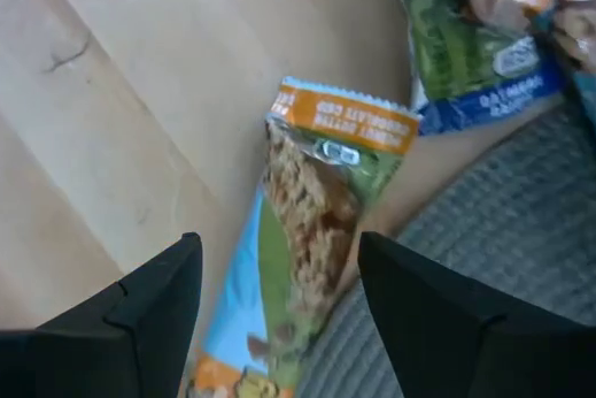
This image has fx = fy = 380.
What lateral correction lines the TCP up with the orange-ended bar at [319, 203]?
right 0.3 inches
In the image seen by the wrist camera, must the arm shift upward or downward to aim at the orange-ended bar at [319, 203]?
up
